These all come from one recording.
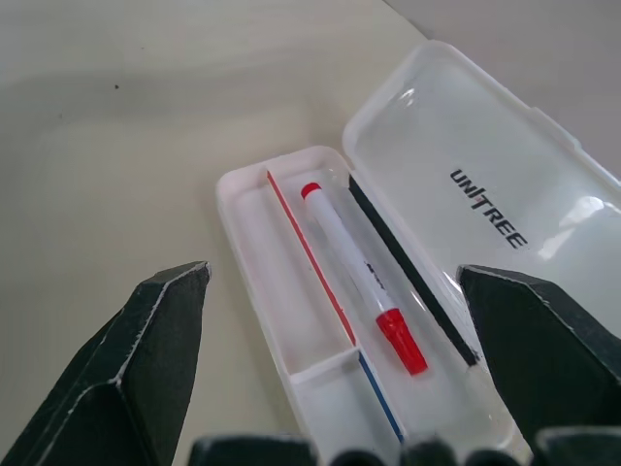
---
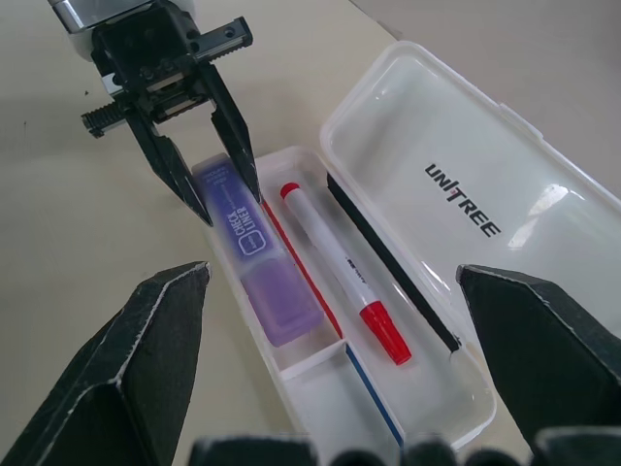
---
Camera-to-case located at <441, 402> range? 18.2 cm
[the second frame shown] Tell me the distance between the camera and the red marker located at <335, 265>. 21.7 cm
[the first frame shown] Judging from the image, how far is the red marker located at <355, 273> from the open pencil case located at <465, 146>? 8.9 cm
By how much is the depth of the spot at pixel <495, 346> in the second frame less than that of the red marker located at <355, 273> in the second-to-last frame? 12.8 cm
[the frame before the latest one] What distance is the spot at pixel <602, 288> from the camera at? 15.7 cm
